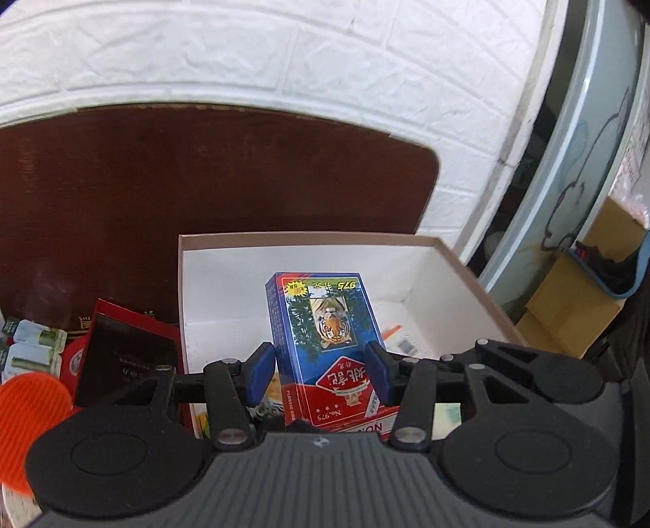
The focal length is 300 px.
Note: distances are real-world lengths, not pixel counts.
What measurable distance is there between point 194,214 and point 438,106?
31.3 cm

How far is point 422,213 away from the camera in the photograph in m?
0.35

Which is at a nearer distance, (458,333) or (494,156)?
(458,333)

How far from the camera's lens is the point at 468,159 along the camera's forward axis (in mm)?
401

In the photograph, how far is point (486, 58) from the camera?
0.29 m

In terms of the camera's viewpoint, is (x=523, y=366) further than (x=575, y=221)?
No

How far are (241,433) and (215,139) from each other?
210 mm

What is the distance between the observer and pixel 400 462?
0.05 meters

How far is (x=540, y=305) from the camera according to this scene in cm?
89.6

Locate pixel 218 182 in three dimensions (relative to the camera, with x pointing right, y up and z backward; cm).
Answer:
(-8.3, 7.5, -22.8)

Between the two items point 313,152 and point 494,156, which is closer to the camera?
point 313,152

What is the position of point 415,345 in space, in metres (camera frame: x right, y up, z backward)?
(0.115, -0.085, -0.345)

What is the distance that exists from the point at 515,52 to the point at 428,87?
0.680 feet

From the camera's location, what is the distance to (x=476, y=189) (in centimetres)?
45.8

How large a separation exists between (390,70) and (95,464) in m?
0.36

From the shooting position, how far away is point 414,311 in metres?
0.41

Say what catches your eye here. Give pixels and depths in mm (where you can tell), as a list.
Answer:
- orange disc (29, 410)
- card box (320, 345): 148 mm
- brown board (203, 174): 219 mm
- carton (444, 251): 351 mm

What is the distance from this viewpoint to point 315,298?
0.16 m
